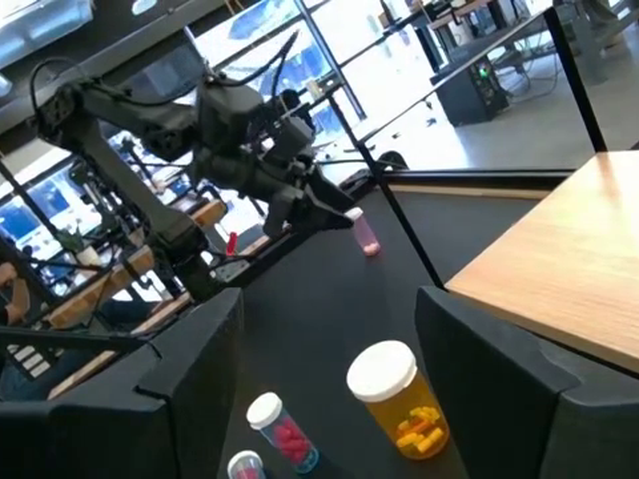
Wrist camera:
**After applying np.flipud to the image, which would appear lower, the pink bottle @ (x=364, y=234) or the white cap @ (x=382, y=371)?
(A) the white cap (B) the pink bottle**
B

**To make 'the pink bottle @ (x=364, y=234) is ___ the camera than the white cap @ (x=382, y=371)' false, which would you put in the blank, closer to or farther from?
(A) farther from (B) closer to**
B

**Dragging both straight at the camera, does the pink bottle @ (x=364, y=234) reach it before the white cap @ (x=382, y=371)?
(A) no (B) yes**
A

